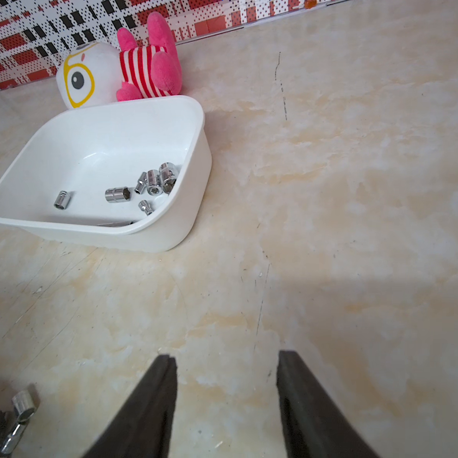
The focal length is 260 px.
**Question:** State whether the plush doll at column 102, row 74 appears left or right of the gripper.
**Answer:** Going by the photo, left.

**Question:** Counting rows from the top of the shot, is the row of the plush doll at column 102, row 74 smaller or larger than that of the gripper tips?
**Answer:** The row number is smaller for the plush doll at column 102, row 74.

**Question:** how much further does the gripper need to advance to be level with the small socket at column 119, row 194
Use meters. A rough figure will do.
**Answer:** 0.24 meters from the fingertips.

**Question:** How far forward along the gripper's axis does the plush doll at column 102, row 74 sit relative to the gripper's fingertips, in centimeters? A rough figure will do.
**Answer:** 36 centimeters.

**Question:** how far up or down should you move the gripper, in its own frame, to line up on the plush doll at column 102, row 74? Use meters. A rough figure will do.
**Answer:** Move the gripper 0.11 meters up.

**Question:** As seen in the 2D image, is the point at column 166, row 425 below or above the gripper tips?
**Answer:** The point at column 166, row 425 appears below the gripper tips in the 2D image.

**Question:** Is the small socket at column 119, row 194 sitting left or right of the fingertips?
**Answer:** Left, that's it.

